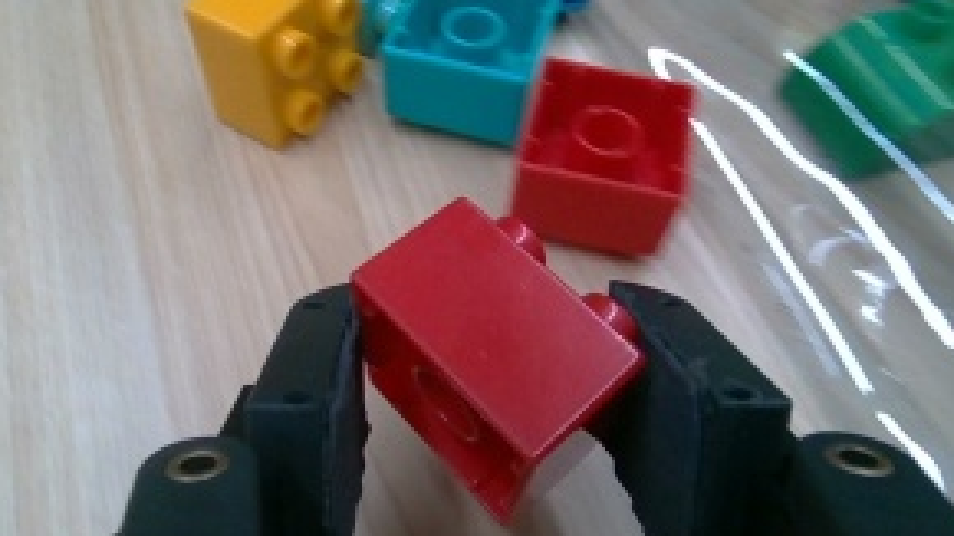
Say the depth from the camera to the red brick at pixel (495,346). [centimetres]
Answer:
Roughly 8 centimetres.
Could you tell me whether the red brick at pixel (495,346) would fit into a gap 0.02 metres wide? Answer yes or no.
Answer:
No
